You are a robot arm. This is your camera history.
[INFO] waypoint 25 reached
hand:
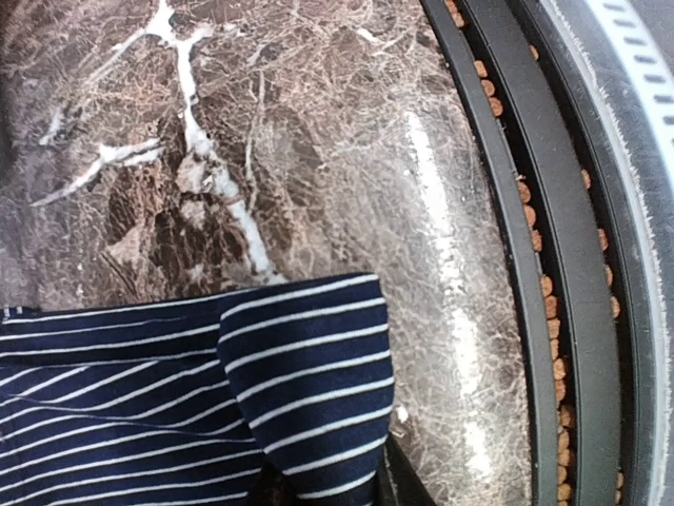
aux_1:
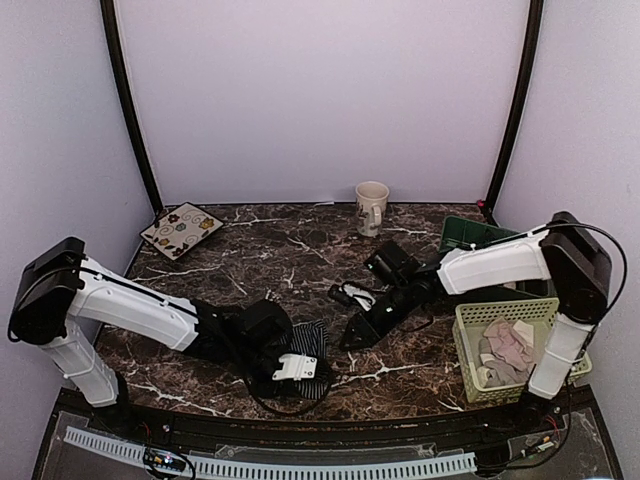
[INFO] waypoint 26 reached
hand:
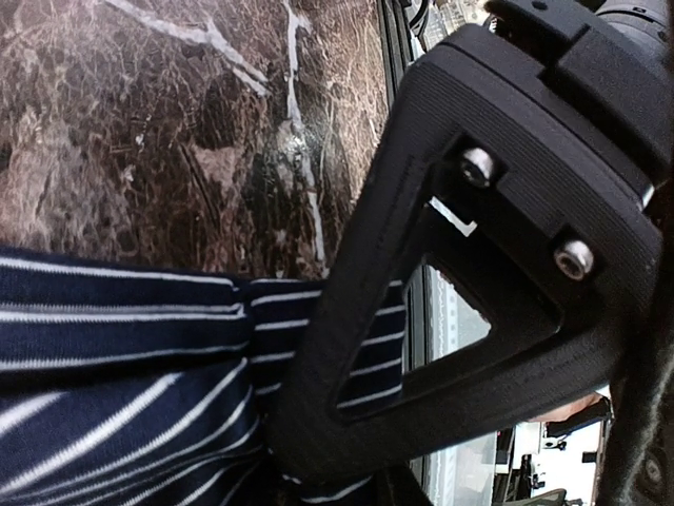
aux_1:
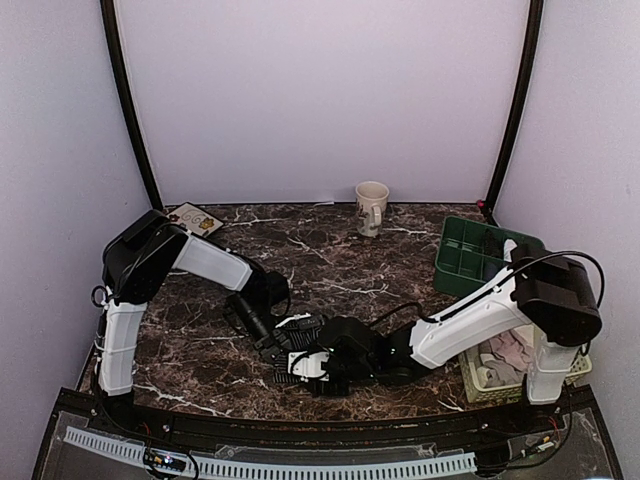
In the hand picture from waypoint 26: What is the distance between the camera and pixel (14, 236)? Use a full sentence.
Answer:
The z-distance from the camera to pixel (14, 236) is 4.5 centimetres.
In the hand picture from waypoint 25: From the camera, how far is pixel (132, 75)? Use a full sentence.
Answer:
Looking through the camera, pixel (132, 75) is about 12.5 centimetres away.
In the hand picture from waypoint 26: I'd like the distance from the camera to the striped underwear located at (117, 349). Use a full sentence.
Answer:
Looking through the camera, the striped underwear located at (117, 349) is about 5.2 centimetres away.
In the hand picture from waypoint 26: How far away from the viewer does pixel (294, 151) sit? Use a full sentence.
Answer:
Looking through the camera, pixel (294, 151) is about 11.9 centimetres away.
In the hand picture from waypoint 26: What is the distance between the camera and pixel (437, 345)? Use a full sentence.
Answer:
The camera depth at pixel (437, 345) is 23.2 centimetres.
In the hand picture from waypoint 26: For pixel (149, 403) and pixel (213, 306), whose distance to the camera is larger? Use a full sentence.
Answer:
Between pixel (149, 403) and pixel (213, 306), the object deeper in the scene is pixel (213, 306).
